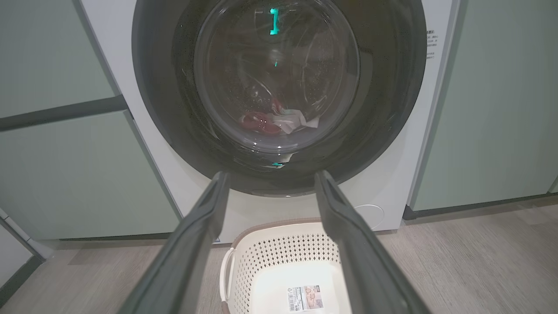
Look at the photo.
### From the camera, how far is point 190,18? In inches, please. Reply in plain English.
Point 190,18 has a depth from the camera of 13.3 inches.

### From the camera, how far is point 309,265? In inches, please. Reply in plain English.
Point 309,265 has a depth from the camera of 23.5 inches.

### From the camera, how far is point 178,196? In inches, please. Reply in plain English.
Point 178,196 has a depth from the camera of 22.2 inches.

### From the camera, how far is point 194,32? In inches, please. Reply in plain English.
Point 194,32 has a depth from the camera of 14.0 inches.

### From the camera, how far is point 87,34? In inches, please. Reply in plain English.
Point 87,34 has a depth from the camera of 14.3 inches.

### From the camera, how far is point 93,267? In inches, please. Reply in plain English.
Point 93,267 has a depth from the camera of 27.7 inches.

